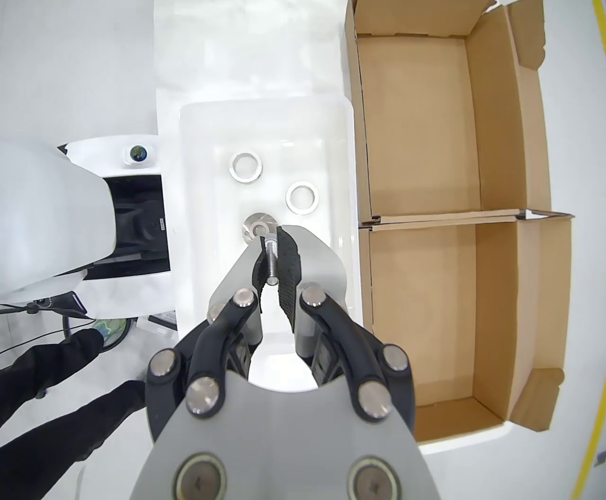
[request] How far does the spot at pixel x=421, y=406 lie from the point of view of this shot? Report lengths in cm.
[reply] 37.0
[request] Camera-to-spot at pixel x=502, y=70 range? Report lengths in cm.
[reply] 29.7
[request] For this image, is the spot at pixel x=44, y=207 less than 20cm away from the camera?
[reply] nope
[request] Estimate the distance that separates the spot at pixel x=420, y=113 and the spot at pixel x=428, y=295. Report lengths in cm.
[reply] 29.1
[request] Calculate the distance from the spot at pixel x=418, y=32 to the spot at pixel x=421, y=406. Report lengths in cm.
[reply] 60.8
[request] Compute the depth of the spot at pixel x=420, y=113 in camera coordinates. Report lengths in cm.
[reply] 34.3
